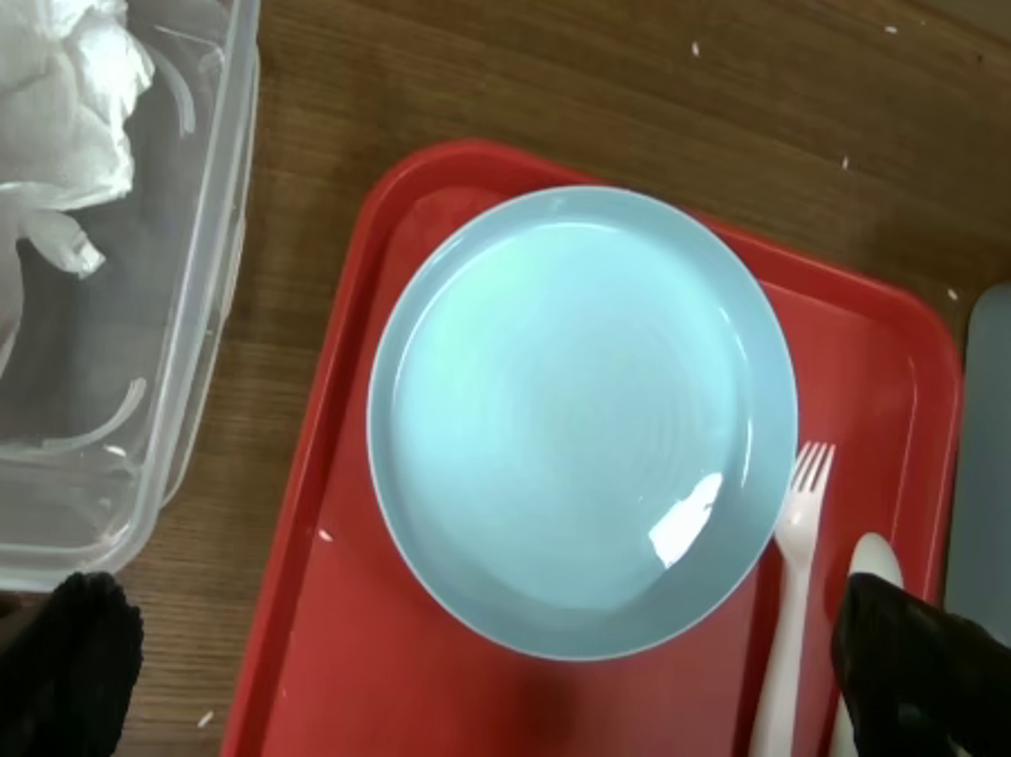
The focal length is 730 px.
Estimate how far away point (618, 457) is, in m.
0.307
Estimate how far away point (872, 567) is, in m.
0.340
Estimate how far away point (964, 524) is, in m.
0.360
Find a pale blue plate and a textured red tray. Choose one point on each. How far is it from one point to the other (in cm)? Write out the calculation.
Pale blue plate: pixel (583, 418), depth ~ 30.3 cm
Textured red tray: pixel (374, 679), depth ~ 27.6 cm
Difference across the image ~ 12.8 cm
Depth difference = 30.3 - 27.6 = 2.7 cm
Total distance = sqrt(difference across the image**2 + depth difference**2) = sqrt(12.8**2 + 2.7**2) = 13.1 cm
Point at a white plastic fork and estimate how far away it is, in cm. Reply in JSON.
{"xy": [796, 529], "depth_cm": 32.7}
